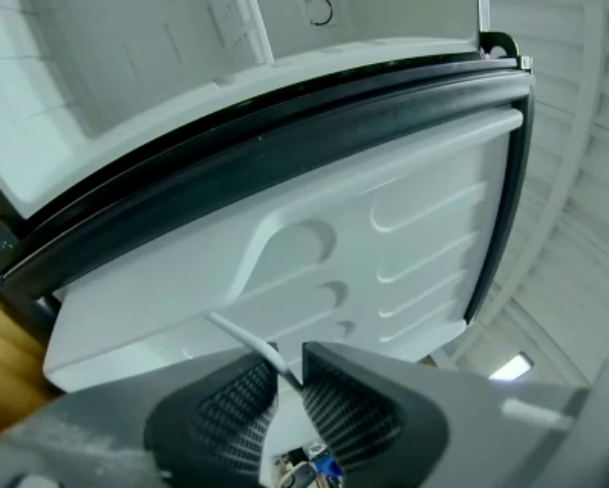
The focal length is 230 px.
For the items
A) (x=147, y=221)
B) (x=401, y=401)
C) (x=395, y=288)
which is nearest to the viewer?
(x=401, y=401)

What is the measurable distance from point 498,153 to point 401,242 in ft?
0.435

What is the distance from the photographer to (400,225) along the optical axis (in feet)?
0.603

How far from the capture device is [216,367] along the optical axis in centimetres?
8.0

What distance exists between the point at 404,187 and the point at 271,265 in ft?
0.370

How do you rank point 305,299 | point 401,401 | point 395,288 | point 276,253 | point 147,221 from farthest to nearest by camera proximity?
point 395,288
point 305,299
point 276,253
point 147,221
point 401,401

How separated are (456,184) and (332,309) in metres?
0.159

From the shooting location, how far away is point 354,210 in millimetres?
158

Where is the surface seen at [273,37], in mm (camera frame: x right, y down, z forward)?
(-39, -285, 248)

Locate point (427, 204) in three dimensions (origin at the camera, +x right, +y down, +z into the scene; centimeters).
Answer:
(10.4, -3.2, 18.2)

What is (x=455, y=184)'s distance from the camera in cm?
18.0

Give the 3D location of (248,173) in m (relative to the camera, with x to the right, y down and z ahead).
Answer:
(-0.029, -0.036, 0.113)

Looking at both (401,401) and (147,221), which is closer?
(401,401)

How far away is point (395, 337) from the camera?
0.976 ft

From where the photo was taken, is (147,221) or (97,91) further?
(97,91)

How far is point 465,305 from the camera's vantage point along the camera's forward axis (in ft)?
1.090

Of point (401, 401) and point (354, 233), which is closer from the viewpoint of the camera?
point (401, 401)

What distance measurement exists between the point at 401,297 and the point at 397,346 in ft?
0.377

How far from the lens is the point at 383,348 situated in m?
0.303

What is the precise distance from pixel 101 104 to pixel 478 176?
453 mm

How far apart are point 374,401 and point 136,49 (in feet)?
1.324

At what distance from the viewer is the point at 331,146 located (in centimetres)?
11.9

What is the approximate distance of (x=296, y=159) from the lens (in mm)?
118
